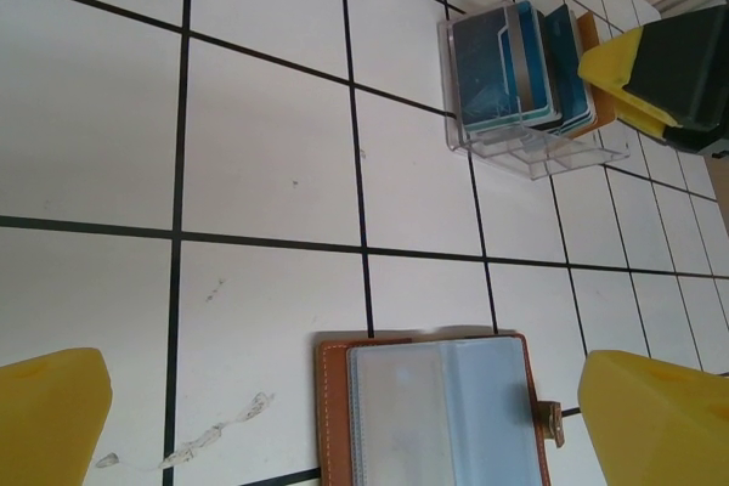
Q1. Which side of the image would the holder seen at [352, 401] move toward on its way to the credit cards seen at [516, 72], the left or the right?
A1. Right.

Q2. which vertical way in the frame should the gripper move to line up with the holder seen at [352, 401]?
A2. Down.

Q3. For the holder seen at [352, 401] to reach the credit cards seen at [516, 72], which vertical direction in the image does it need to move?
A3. Up.

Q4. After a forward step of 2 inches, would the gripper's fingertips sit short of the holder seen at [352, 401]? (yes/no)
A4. Yes.

